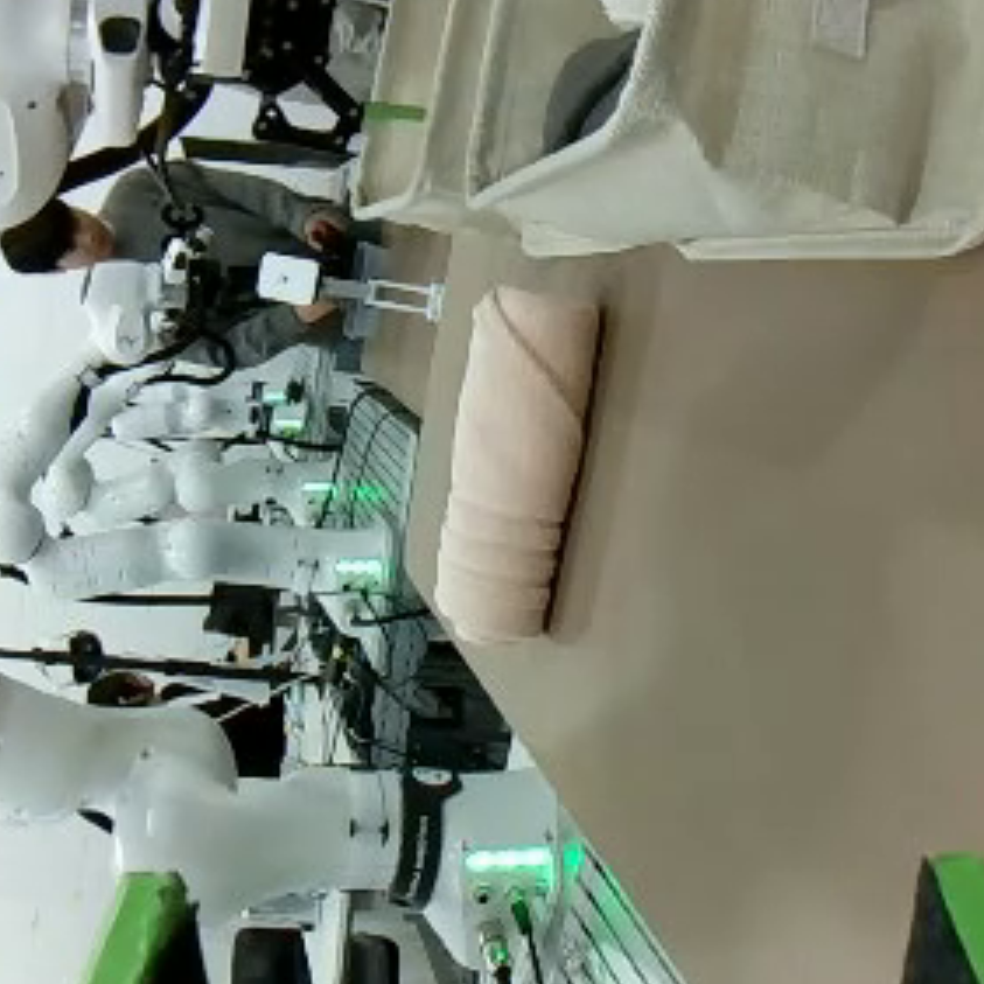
Tip to tip, the pale pink towel measures about 211 millimeters.
Edge to edge, the pale pink towel spans 75 millimeters.
